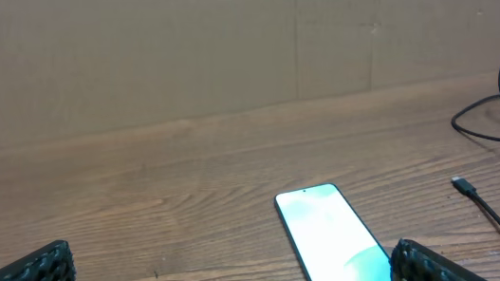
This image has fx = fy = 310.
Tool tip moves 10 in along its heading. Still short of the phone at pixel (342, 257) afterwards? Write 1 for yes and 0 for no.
0
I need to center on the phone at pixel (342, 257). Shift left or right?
Right.
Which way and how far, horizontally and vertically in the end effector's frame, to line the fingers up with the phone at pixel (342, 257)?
Right: 4.3 in / down: 5.5 in.
